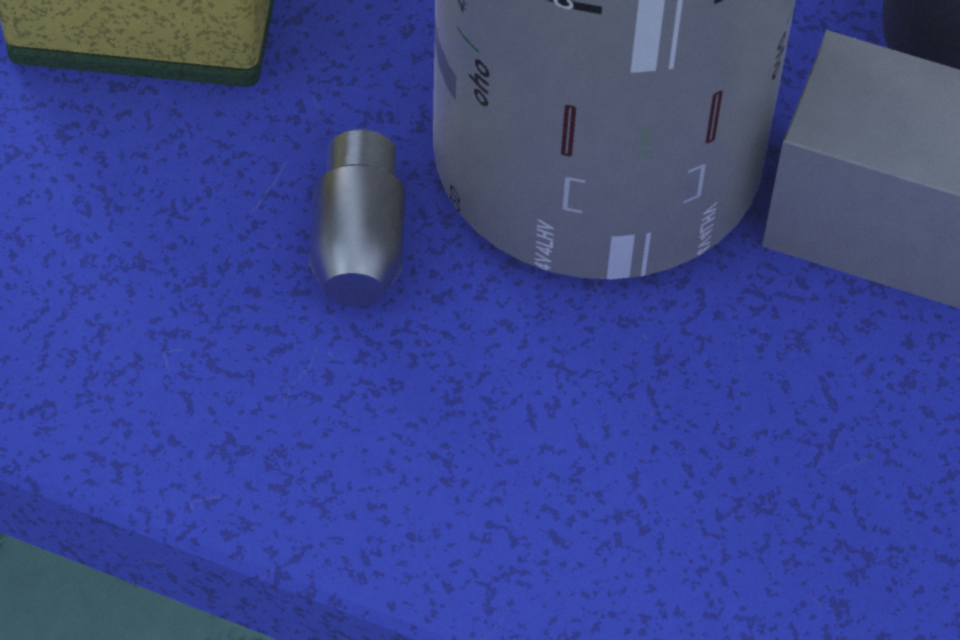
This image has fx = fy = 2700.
Which one is closer up, pixel column 551, row 100 or pixel column 802, row 4? Answer in JSON. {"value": "pixel column 551, row 100"}
What depth would a depth sensor at the camera report for the plug at column 358, row 219 (centimeters)? Roughly is fine. Answer in JSON. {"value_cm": 59}
Tell me the distance from the viewpoint to pixel column 466, row 12. (in centimeters) Roughly is fine. Answer in JSON. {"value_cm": 55}
